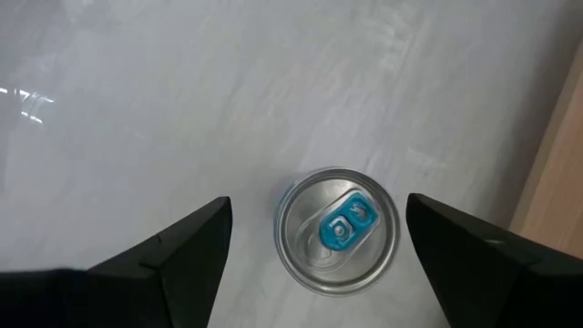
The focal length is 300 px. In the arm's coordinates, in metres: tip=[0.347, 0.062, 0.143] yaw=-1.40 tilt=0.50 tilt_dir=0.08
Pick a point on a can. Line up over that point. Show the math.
Can: pixel (337, 218)
Spot straight below the gripper: (314, 213)
Offset right in the image ≈ 0.010 m
Offset up in the image ≈ -0.002 m
Image right, in the arm's axes = (cos(yaw), sin(yaw)) = (cos(-1.40), sin(-1.40)) = (0.170, -0.985)
Image up, in the arm's axes = (-sin(yaw), cos(yaw)) = (0.985, 0.170)
Move = offset right × image right + offset up × image up = 0.010 × (0.170, -0.985) + (-0.002) × (0.985, 0.170) = (0.000, -0.010) m
Target = tip + move = (0.347, 0.062) + (0.000, -0.010) = (0.347, 0.052) m
Distance to move = √(0.000² + (-0.010)²) = 0.010 m
Already lined up (within 0.02 m)? 0.010 < 0.02, so yes
